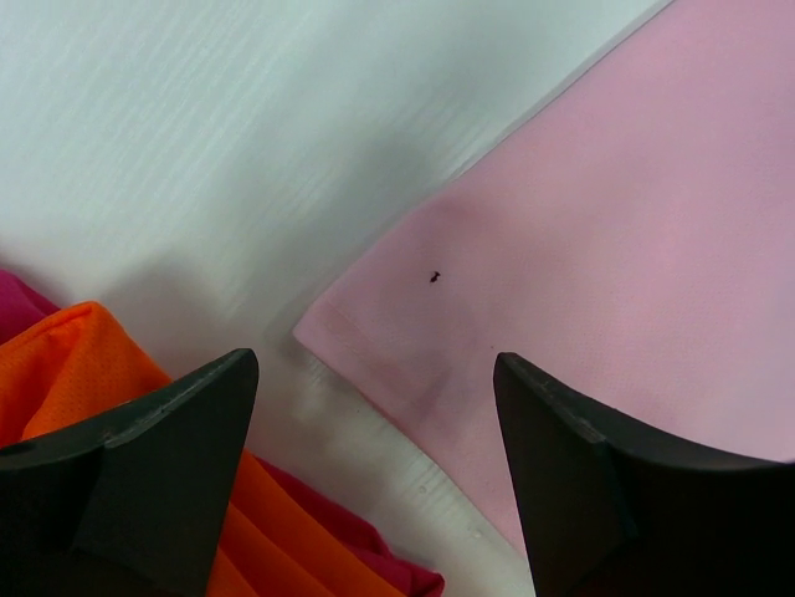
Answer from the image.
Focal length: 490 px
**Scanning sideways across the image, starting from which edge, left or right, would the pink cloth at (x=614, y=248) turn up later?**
Left.

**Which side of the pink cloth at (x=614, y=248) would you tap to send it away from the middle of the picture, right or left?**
Left.

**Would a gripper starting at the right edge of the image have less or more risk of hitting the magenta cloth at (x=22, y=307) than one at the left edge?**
Less.

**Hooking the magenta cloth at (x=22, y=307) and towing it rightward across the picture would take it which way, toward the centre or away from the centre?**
Toward the centre.

